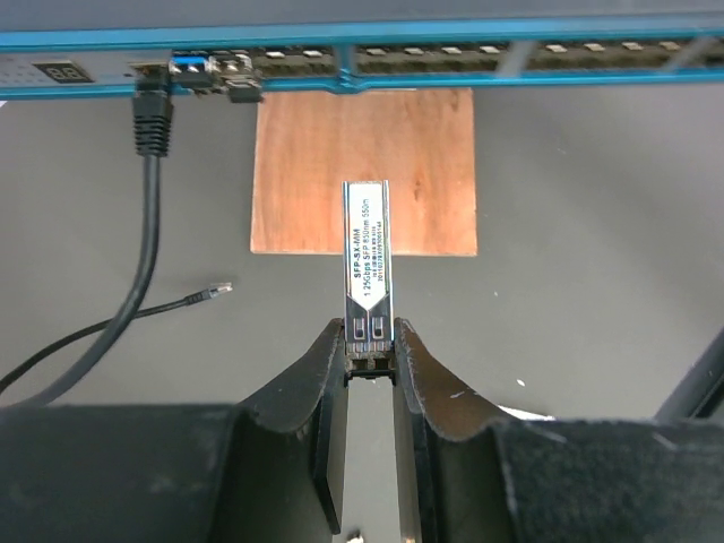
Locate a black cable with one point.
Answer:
(153,113)

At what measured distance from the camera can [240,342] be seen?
43.0 centimetres

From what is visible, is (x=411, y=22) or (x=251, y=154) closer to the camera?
(x=411, y=22)

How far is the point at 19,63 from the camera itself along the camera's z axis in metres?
0.166

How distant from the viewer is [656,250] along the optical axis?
0.456 metres

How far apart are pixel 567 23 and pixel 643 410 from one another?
1.353ft

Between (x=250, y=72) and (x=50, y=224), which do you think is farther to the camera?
(x=50, y=224)

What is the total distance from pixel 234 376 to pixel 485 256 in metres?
0.275

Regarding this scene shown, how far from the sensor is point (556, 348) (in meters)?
0.438

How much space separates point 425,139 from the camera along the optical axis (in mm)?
454

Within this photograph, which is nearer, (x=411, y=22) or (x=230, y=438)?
(x=230, y=438)

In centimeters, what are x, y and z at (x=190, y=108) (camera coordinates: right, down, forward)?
(-18.7, -17.3, 46.2)

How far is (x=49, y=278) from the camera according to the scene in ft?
1.423

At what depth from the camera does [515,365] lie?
1.425 feet

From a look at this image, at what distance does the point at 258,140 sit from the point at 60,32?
0.303 m

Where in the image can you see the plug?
(370,255)

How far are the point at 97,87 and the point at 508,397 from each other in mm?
404

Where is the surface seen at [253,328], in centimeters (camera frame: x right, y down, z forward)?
(-11.1, 5.5, 43.2)

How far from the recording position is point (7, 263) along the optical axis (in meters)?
0.435
